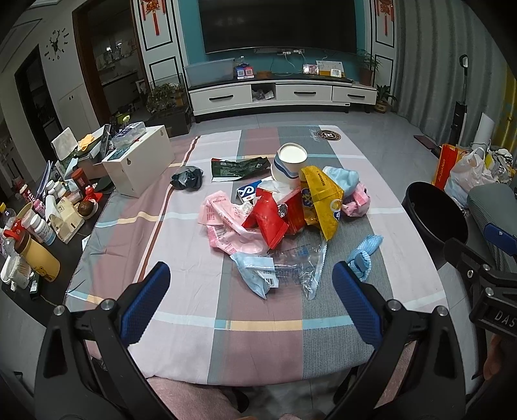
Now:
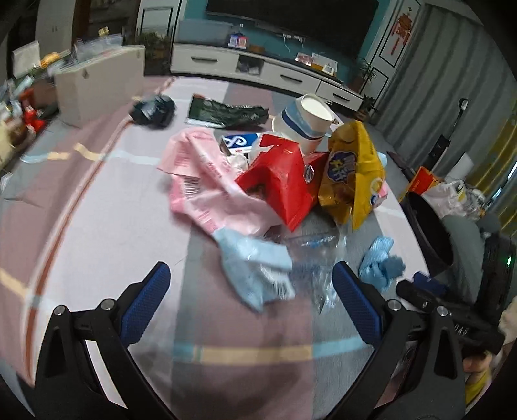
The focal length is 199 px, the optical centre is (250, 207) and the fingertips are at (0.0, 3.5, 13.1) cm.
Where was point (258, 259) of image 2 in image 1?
[253, 266]
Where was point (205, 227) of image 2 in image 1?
[230, 253]
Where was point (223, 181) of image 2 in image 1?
[233, 226]
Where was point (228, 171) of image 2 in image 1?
[239, 217]
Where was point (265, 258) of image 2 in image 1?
[257, 265]
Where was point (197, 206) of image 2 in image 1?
[223, 242]
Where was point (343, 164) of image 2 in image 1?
[309, 196]
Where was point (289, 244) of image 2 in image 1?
[285, 254]
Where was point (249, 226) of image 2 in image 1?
[256, 248]
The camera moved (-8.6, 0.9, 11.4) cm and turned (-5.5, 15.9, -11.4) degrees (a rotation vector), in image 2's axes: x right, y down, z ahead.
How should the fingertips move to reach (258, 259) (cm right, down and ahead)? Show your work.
Match in image 1: (253, 266)
Lens distortion: small
Corrected for the turn = (253, 266) rotated by (5.5, -15.9, 11.4) degrees = (187, 242)
Shift in x = 187 − 258 = -71 px
Pixels from centre = 187 − 250 = -63 px
Depth = (focal length × move right − pixels from centre × move ahead) / shift = (199 × (-8.6) − (-63) × 11.4) / (-71) = (-1711.4 − (-718.2)) / (-71) = -993.2 / (-71) = 14.0 cm
Right of the camera = (x − centre x) × depth / focal length = (258 − 250) × 14.0 / 199 = 0.6 cm
Down from the camera = (y − centre y) × depth / focal length = (259 − 207) × 14.0 / 199 = 3.7 cm
From the fingertips = (right, down, depth) − fingertips = (0.6, 3.7, 14.0) − (0.0, 3.5, 13.1) = (0.6, 0.2, 0.9) cm
Would closing now pinch that exact spot? maybe
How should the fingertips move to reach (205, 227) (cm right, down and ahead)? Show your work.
Match in image 1: (230, 253)
Lens distortion: small
Corrected for the turn = (230, 253) rotated by (5.5, -15.9, 11.4) degrees = (165, 225)
Shift in x = 165 − 205 = -40 px
Pixels from centre = 165 − 250 = -85 px
Depth = (focal length × move right − pixels from centre × move ahead) / shift = (199 × (-8.6) − (-85) × 11.4) / (-40) = (-1711.4 − (-969)) / (-40) = -742.4 / (-40) = 18.6 cm
Right of the camera = (x − centre x) × depth / focal length = (205 − 250) × 18.6 / 199 = -4.2 cm
Down from the camera = (y − centre y) × depth / focal length = (227 − 207) × 18.6 / 199 = 1.9 cm
From the fingertips = (right, down, depth) − fingertips = (-4.2, 1.9, 18.6) − (0.0, 3.5, 13.1) = (-4.2, -1.6, 5.5) cm
Would closing now pinch that exact spot? no
